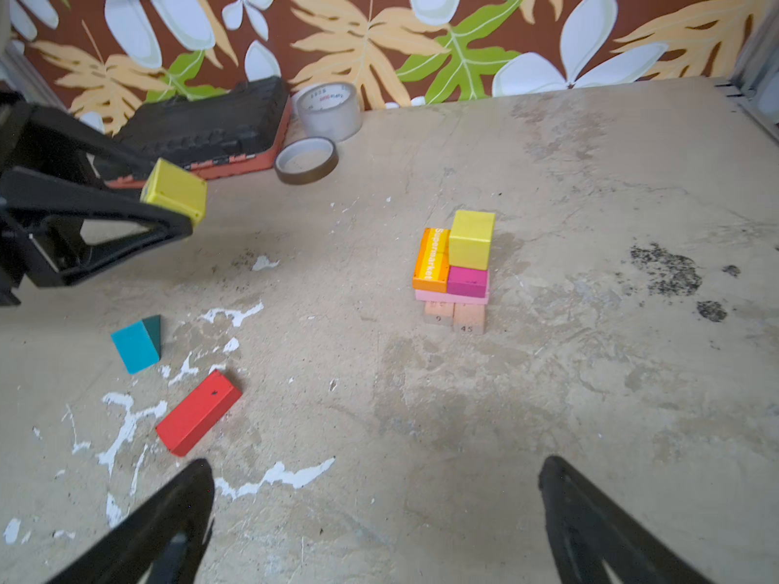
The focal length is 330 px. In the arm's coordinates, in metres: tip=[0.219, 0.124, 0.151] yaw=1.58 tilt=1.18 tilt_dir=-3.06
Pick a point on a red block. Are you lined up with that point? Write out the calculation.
Red block: pixel (199, 411)
Spot straight below the gripper: (415, 536)
Offset right in the image ≈ -0.162 m
Offset up in the image ≈ 0.078 m
Image right, in the arm's axes = (cos(yaw), sin(yaw)) = (cos(1.58), sin(1.58)) = (-0.009, 1.000)
Image up, in the arm's axes = (-sin(yaw), cos(yaw)) = (-1.000, -0.009)
Move = offset right × image right + offset up × image up = -0.162 × (-0.009, 1.000) + 0.078 × (-1.000, -0.009) = (-0.077, -0.163) m
Target = tip + move = (0.219, 0.124) + (-0.077, -0.163) = (0.142, -0.039) m
Length of the move = √((-0.077)² + (-0.163)²) = 0.180 m
Lined up (within 0.02 m)? 0.180 ≥ 0.02, so no
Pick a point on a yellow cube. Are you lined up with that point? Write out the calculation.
Yellow cube: pixel (472, 240)
Spot straight below the gripper: (415, 536)
Offset right in the image ≈ 0.062 m
Offset up in the image ≈ 0.155 m
Image right, in the arm's axes = (cos(yaw), sin(yaw)) = (cos(1.58), sin(1.58)) = (-0.009, 1.000)
Image up, in the arm's axes = (-sin(yaw), cos(yaw)) = (-1.000, -0.009)
Move = offset right × image right + offset up × image up = 0.062 × (-0.009, 1.000) + 0.155 × (-1.000, -0.009) = (-0.156, 0.061) m
Target = tip + move = (0.219, 0.124) + (-0.156, 0.061) = (0.063, 0.185) m
Length of the move = √((-0.156)² + 0.061²) = 0.168 m
Lined up (within 0.02 m)? 0.168 ≥ 0.02, so no
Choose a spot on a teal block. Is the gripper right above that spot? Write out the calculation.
Teal block: pixel (138, 343)
Spot straight below the gripper: (415, 536)
Offset right in the image ≈ -0.246 m
Offset up in the image ≈ 0.144 m
Image right, in the arm's axes = (cos(yaw), sin(yaw)) = (cos(1.58), sin(1.58)) = (-0.009, 1.000)
Image up, in the arm's axes = (-sin(yaw), cos(yaw)) = (-1.000, -0.009)
Move = offset right × image right + offset up × image up = -0.246 × (-0.009, 1.000) + 0.144 × (-1.000, -0.009) = (-0.142, -0.247) m
Target = tip + move = (0.219, 0.124) + (-0.142, -0.247) = (0.077, -0.123) m
Length of the move = √((-0.142)² + (-0.247)²) = 0.285 m
Lined up (within 0.02 m)? 0.285 ≥ 0.02, so no
